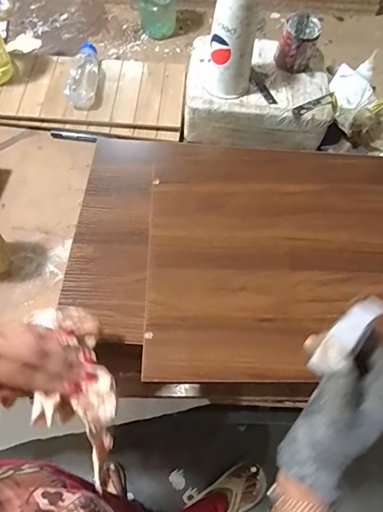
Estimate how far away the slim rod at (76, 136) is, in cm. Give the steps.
Edges: (50, 133), (97, 138)
Physical span ~ 9.2 cm
Span in pixels = sqrt((97 - 50)**2 + (138 - 133)**2) = 47 px
Focal length ~ 400 px
Distance from the camera = focal length * physical span / span in pixels = 400 * 9.2 / 47 = 78.3 cm
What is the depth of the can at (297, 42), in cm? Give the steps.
Edges: (308, 12), (286, 72)
Physical span ~ 11.3 cm
Span in pixels = sqrt((308 - 286)**2 + (72 - 12)**2) = 64 px
Distance from the camera = focal length * physical span / span in pixels = 400 * 11.3 / 64 = 70.6 cm
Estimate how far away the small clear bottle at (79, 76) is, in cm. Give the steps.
Edges: (90, 42), (75, 109)
Physical span ~ 13.5 cm
Span in pixels = sqrt((90 - 75)**2 + (109 - 42)**2) = 69 px
Distance from the camera = focal length * physical span / span in pixels = 400 * 13.5 / 69 = 78.3 cm
